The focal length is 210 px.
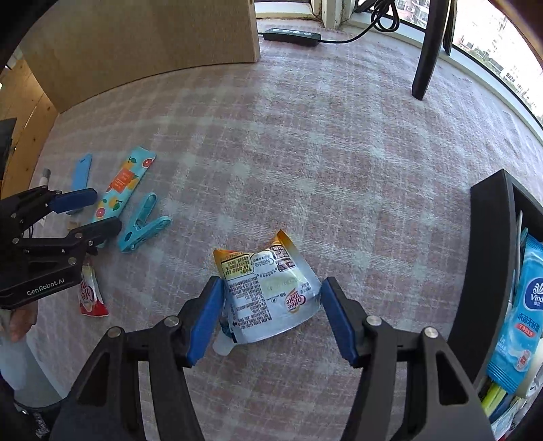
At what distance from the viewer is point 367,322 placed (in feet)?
0.237

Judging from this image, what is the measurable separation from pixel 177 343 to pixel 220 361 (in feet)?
0.269

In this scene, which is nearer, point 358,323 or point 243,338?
point 358,323

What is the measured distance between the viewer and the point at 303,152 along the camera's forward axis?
146mm

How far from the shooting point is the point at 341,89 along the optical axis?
15.3 centimetres

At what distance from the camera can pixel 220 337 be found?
0.416ft

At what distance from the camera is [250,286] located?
0.113m

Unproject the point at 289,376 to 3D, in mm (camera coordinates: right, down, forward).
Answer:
(12, 104, 120)

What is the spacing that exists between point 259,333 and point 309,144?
5.22 inches

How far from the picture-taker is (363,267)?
0.127 metres

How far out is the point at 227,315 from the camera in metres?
0.112

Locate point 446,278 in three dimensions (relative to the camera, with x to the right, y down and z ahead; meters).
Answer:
(0.133, 0.039, 0.116)

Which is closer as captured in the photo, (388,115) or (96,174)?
(388,115)

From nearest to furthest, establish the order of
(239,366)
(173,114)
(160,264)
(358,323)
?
(358,323) → (239,366) → (160,264) → (173,114)

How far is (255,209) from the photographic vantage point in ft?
0.470

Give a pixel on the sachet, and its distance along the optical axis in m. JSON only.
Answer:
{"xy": [268, 291], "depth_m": 0.111}

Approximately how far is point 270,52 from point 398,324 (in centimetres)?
28.3

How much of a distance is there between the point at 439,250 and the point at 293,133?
0.474 ft
